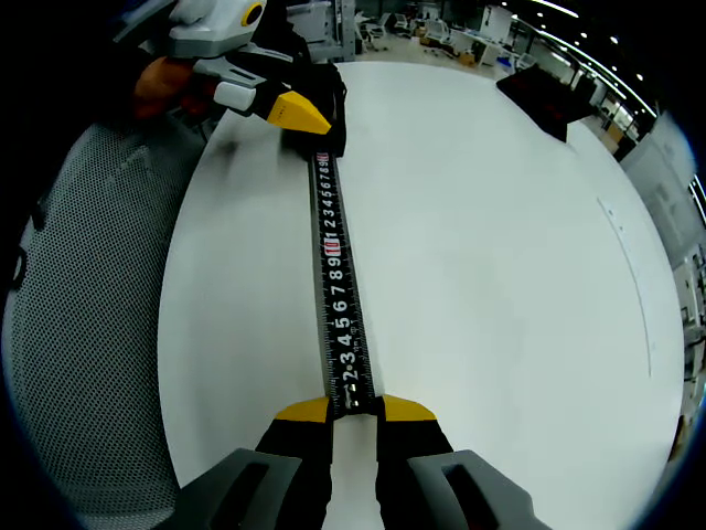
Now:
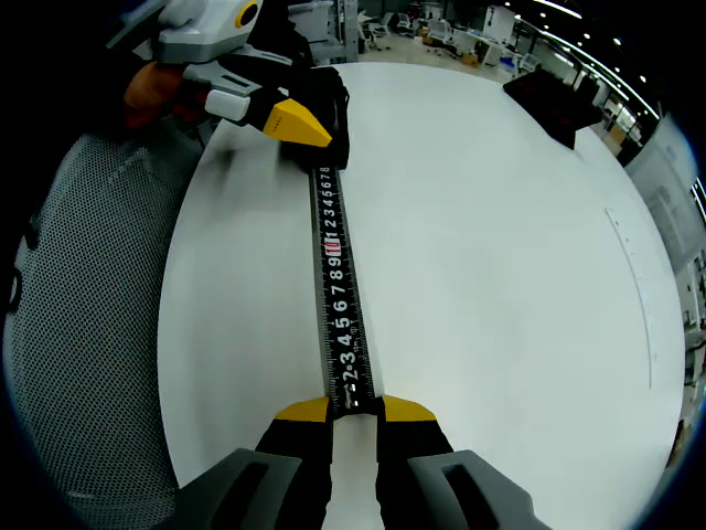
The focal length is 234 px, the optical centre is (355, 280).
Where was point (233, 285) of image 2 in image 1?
[235, 266]
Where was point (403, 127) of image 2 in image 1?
[399, 122]
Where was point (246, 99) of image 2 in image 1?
[252, 91]
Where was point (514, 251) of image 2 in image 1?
[506, 236]
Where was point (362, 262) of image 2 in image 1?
[359, 243]
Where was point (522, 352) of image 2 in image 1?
[517, 332]
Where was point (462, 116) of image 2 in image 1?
[457, 112]
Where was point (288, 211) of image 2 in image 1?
[288, 199]
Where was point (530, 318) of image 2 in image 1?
[523, 300]
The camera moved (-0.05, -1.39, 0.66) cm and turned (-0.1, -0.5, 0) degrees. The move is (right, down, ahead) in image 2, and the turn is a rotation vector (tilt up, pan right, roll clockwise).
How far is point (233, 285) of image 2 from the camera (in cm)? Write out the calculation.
In image 1: (235, 266)
Lens distortion: too large to triangulate
Estimated depth ≈ 15.1 cm
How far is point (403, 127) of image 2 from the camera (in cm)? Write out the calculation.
In image 1: (399, 122)
Lens distortion: too large to triangulate
Estimated depth ≈ 21.8 cm
